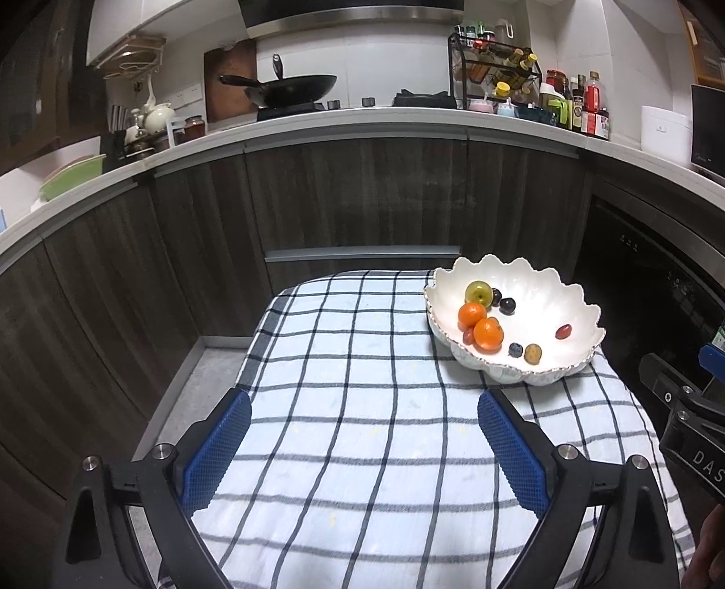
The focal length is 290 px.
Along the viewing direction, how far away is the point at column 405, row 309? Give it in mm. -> 494mm
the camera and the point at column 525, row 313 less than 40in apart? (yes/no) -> yes
